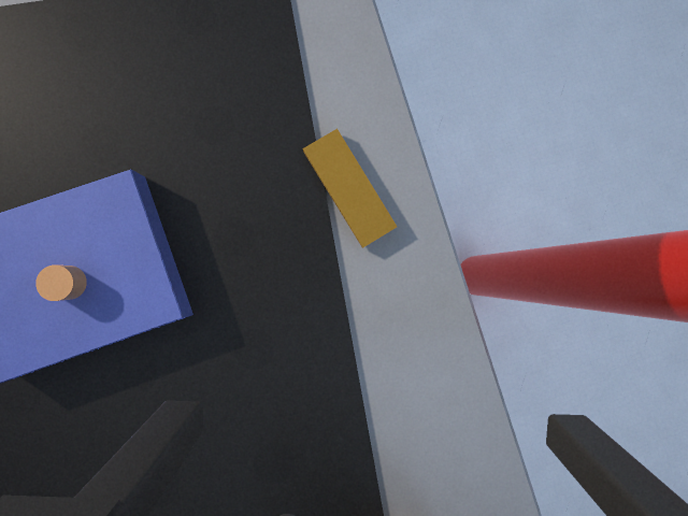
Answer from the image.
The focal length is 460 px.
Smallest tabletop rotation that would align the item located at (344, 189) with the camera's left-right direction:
59 deg
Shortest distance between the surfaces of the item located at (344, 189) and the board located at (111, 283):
8 centimetres
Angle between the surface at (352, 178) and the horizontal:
0 deg
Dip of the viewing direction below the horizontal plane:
86 deg
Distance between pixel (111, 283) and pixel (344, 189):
12 centimetres
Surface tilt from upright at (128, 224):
90 deg
